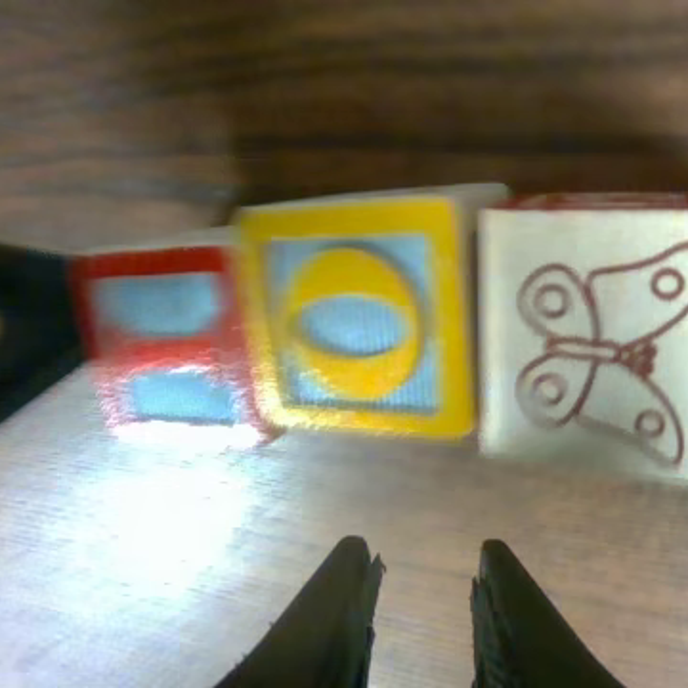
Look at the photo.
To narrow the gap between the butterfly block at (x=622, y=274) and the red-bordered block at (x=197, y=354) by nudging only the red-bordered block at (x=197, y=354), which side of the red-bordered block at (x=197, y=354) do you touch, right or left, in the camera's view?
Left
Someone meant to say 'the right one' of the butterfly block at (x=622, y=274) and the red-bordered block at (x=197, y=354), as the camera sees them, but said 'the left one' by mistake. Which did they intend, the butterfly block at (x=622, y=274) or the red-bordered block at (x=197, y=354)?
The butterfly block
